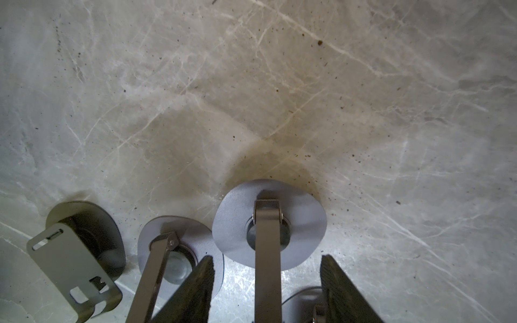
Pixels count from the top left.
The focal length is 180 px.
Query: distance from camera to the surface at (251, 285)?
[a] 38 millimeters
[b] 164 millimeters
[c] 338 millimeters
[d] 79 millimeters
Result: b
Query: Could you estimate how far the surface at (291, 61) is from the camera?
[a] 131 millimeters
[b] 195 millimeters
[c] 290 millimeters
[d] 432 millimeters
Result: a
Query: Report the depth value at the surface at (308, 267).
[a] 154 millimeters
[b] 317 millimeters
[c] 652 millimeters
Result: a
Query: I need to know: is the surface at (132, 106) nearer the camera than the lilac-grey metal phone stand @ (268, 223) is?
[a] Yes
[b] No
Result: b
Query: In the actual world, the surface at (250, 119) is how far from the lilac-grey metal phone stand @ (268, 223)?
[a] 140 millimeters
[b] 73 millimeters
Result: b
